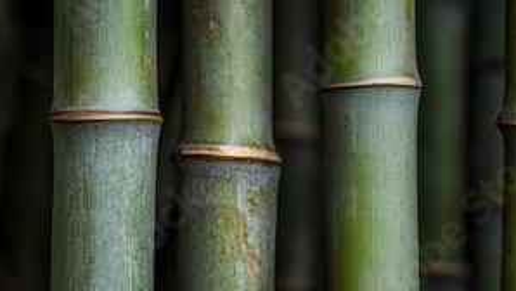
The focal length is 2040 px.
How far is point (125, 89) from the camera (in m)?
1.544
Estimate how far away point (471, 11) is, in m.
1.781
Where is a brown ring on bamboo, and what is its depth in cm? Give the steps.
Location: (103, 116)
Edge pixels: (49, 116), (161, 118)
Span in pixels = √((161 − 49)² + (118 − 116)²) = 112 px
Actual span ≈ 8.5 cm
Distance from the camera = focal length × actual span / span in pixels = 2040 × 8.5 / 112 = 154.8 cm
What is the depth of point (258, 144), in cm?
162.4
